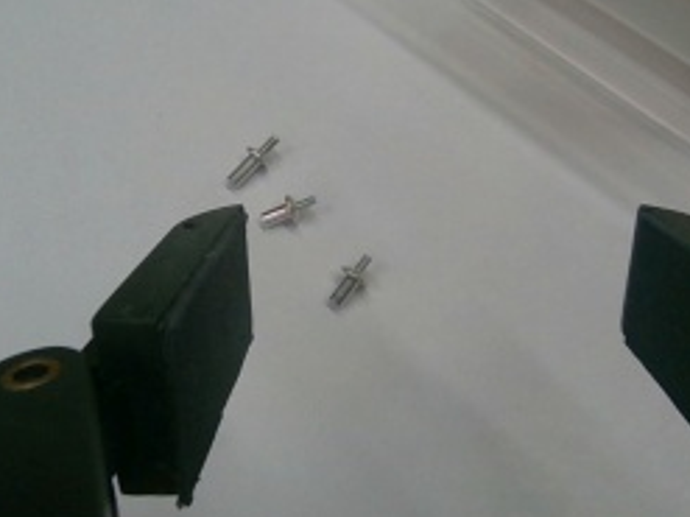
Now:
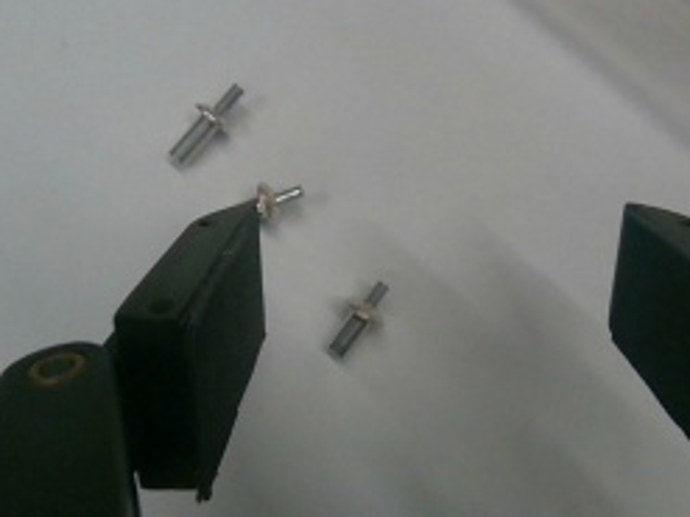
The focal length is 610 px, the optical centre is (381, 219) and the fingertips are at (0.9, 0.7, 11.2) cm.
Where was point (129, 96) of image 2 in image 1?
[201, 144]
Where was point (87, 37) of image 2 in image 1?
[175, 108]
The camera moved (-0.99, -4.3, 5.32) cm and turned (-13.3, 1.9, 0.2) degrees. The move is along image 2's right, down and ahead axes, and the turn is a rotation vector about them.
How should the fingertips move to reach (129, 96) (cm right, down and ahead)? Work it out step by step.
Match in image 1: (201, 144)
Lens distortion: small
Corrected for the turn = (201, 144) rotated by (13.3, -1.9, -0.2) degrees = (167, -8)
Disparity in y = -8 - 96 = -104 px
Pixels from centre = -8 - 219 = -227 px
Depth = (focal length × move down - pixels from centre × move ahead) / disparity = (610 × (-4.3) - (-227) × 5.32) / (-104) = (-2623 - (-1207.64)) / (-104) = -1415.36 / (-104) = 13.6 cm
Right of the camera = (x - centre x) × depth / focal length = (129 - 381) × 13.6 / 610 = -5.6 cm
Down from the camera = (y - centre y) × depth / focal length = (96 - 219) × 13.6 / 610 = -2.7 cm
From the fingertips = (right, down, depth) - fingertips = (-5.6, -2.7, 13.6) - (0.9, 0.7, 11.2) = (-6.5, -3.4, 2.4) cm
Is that point where the fingertips would close? no
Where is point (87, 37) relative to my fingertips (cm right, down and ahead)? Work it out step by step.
Match in image 1: (175, 108)
Lens distortion: small
Corrected for the turn = (175, 108) rotated by (13.3, -1.9, -0.2) degrees = (135, -49)
Disparity in y = -49 - 37 = -86 px
Pixels from centre = -49 - 219 = -268 px
Depth = (focal length × move down - pixels from centre × move ahead) / disparity = (610 × (-4.3) - (-268) × 5.32) / (-86) = (-2623 - (-1425.76)) / (-86) = -1197.24 / (-86) = 13.9 cm
Right of the camera = (x - centre x) × depth / focal length = (87 - 381) × 13.9 / 610 = -6.7 cm
Down from the camera = (y - centre y) × depth / focal length = (37 - 219) × 13.9 / 610 = -4.1 cm
From the fingertips = (right, down, depth) - fingertips = (-6.7, -4.1, 13.9) - (0.9, 0.7, 11.2) = (-7.6, -4.8, 2.7) cm
Is that point where the fingertips would close? no
